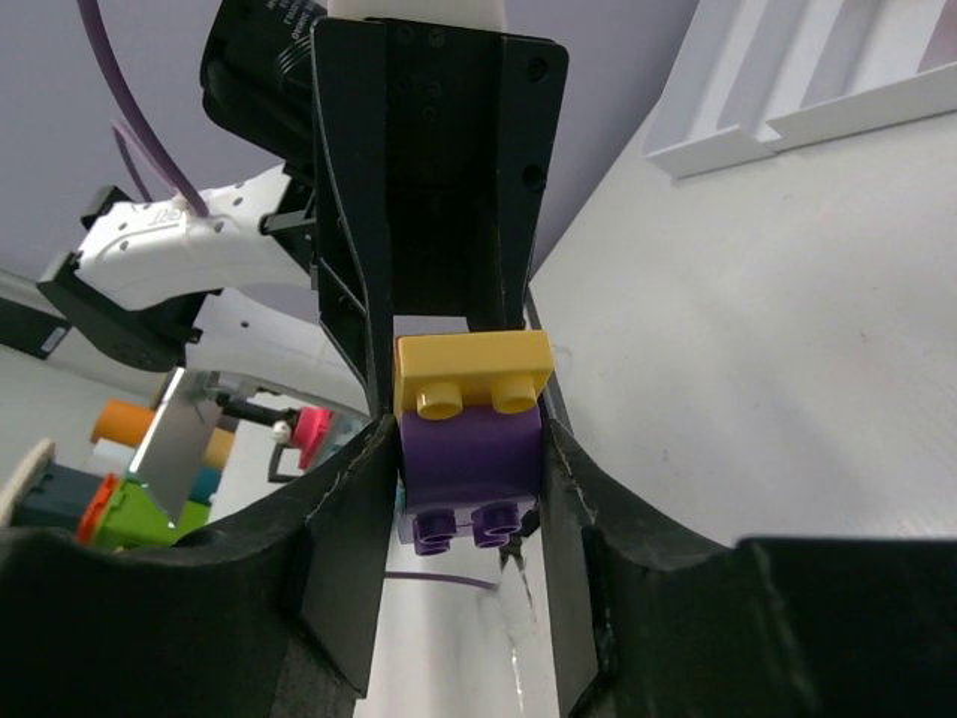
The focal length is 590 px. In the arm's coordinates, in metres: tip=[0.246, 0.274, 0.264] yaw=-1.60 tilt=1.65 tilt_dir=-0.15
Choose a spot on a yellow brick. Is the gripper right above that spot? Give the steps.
Yellow brick: pixel (446, 373)
Spot straight below the gripper: (469, 428)
Error right in the picture ≈ 0.024 m, ignoring height (the point only appears left of the landing spot because of the viewpoint)
Error up in the picture ≈ -0.013 m, ignoring height (the point only appears above the landing spot because of the viewpoint)
Picture right, in the arm's axes = (cos(yaw), sin(yaw)) = (cos(-1.60), sin(-1.60)) = (-0.029, -1.000)
Picture up, in the arm's axes = (-sin(yaw), cos(yaw)) = (1.000, -0.029)
Move = error right · picture right + error up · picture up = 0.024 · (-0.029, -1.000) + (-0.013) · (1.000, -0.029) = (-0.014, -0.024) m
Target = tip + move = (0.246, 0.274) + (-0.014, -0.024) = (0.232, 0.250) m
Length of the move = √((-0.014)² + (-0.024)²) = 0.028 m
Lined up (within 0.02 m)? 0.028 ≥ 0.02, so no
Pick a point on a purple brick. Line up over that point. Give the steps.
Purple brick: pixel (470, 464)
Spot straight below the gripper: (469, 428)
Error right in the picture ≈ 0.011 m
Error up in the picture ≈ -0.021 m
Picture right, in the arm's axes = (cos(yaw), sin(yaw)) = (cos(-1.60), sin(-1.60)) = (-0.029, -1.000)
Picture up, in the arm's axes = (-sin(yaw), cos(yaw)) = (1.000, -0.029)
Move = error right · picture right + error up · picture up = 0.011 · (-0.029, -1.000) + (-0.021) · (1.000, -0.029) = (-0.021, -0.010) m
Target = tip + move = (0.246, 0.274) + (-0.021, -0.010) = (0.225, 0.264) m
Length of the move = √((-0.021)² + (-0.010)²) = 0.023 m
Lined up before moving (within 0.02 m)? 0.023 ≥ 0.02, so no
